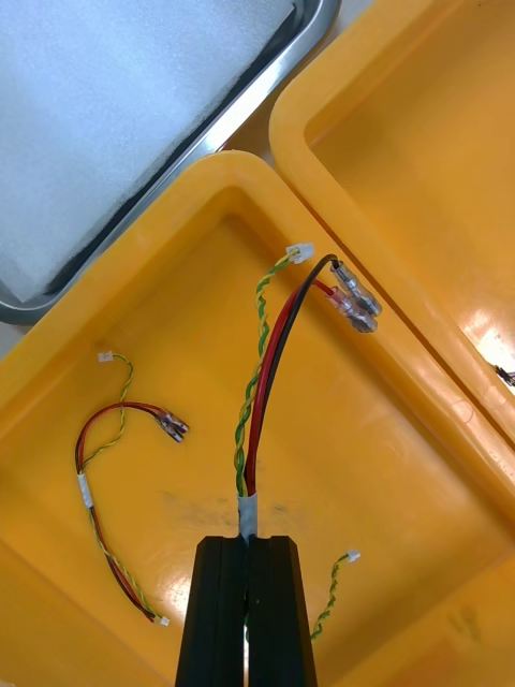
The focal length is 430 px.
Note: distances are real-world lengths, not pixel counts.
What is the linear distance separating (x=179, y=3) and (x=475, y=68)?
0.546ft

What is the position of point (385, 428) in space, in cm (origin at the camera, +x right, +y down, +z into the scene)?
(9.0, 5.6, 27.6)

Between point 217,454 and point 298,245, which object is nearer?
point 298,245

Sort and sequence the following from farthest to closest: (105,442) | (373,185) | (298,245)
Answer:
(105,442) > (373,185) > (298,245)

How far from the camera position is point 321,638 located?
1.009 ft

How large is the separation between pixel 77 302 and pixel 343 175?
16.3 cm

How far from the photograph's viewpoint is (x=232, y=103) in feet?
0.76

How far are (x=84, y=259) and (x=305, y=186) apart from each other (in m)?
0.14

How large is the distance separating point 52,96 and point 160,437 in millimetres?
207

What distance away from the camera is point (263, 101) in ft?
0.73

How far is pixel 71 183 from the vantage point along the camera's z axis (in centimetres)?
23.9

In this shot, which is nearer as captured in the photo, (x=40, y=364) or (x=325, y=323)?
(x=40, y=364)

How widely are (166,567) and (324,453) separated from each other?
0.444 feet

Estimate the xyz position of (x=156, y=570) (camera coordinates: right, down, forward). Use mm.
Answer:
(-64, 158, 292)

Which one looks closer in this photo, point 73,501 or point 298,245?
point 298,245

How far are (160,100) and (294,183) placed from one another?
4.18 inches

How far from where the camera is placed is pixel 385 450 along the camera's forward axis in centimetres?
27.9

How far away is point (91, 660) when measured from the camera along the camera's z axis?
286 millimetres

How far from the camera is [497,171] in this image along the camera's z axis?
245 mm

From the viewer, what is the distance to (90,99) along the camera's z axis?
9.07 inches

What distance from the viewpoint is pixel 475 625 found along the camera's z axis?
0.924 feet

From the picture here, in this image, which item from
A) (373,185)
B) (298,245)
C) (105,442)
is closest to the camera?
(298,245)

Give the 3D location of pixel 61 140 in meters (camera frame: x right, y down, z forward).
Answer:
(-0.104, -0.113, 0.234)
